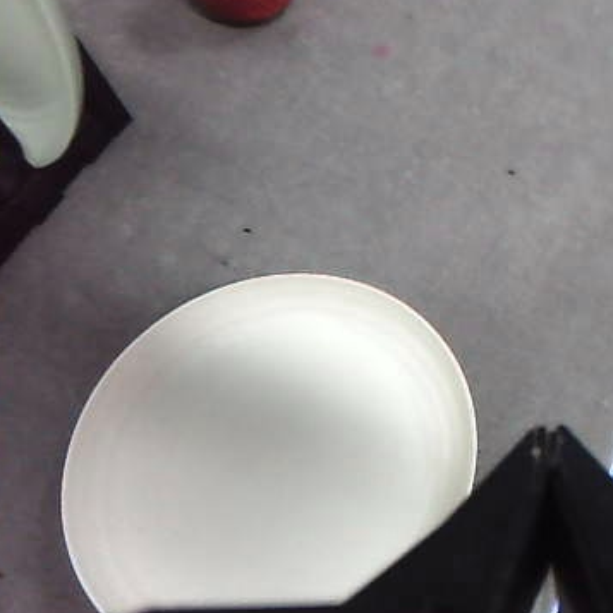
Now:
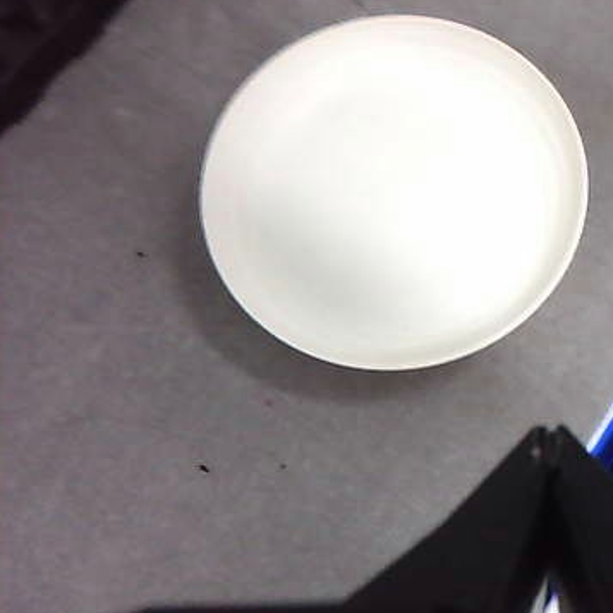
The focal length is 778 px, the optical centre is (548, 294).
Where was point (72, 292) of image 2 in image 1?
out of view
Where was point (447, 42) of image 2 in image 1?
[317, 293]
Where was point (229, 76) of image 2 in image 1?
[90, 359]
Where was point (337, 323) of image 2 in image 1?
out of view
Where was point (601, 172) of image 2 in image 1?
[492, 397]
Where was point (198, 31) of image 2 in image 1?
[54, 316]
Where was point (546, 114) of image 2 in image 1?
[427, 351]
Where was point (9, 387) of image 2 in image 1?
out of view
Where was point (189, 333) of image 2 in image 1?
out of view
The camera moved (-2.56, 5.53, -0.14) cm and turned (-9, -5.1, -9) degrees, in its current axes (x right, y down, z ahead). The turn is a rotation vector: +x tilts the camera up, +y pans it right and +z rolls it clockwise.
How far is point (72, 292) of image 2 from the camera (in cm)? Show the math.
Same point in image 1: out of view, so can't triangulate
Depth ≈ 41.1 cm
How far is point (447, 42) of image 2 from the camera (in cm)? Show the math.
Same point in image 1: (317, 293)
Lens distortion: small
Corrected for the turn = (317, 293) rotated by (9, 5.1, 9) degrees = (400, 141)
Parallax in y = 141 - 42 = 99 px
Pixels from centre = 141 - 294 = -153 px
Depth = (focal length × move down - pixels from centre × move ahead) / parallax = (778 × 5.53 - (-153) × (-0.14)) / 99 = (4302.34 - 21.42) / 99 = 4280.92 / 99 = 43.2 cm
